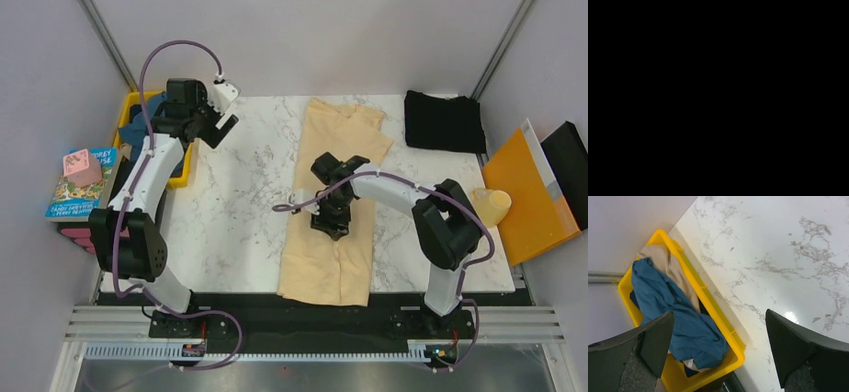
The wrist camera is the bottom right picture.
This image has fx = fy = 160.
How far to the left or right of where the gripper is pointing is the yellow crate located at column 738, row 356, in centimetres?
I need to move sideways to line up with the yellow crate located at column 738, row 356, and the move is 3.7 cm to the right.
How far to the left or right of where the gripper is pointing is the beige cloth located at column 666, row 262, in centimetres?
I need to move sideways to line up with the beige cloth located at column 666, row 262, and the move is 12.6 cm to the left.
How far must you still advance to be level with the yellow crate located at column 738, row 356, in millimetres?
To be level with the yellow crate located at column 738, row 356, the gripper must still advance 25 mm.
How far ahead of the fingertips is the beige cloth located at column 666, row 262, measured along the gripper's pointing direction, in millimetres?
Projected onto the approach axis, the distance from the fingertips to the beige cloth located at column 666, row 262 comes to 216 mm.
